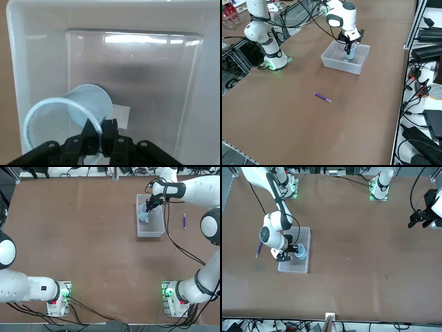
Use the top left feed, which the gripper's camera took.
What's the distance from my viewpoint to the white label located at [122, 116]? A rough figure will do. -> 0.25 meters
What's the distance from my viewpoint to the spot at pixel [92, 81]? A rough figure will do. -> 0.24 meters
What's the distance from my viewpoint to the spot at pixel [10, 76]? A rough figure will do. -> 0.28 meters
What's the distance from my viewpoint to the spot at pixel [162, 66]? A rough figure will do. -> 0.22 meters
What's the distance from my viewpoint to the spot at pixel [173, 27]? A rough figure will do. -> 0.19 meters
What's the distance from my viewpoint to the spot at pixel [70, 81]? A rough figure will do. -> 0.25 meters
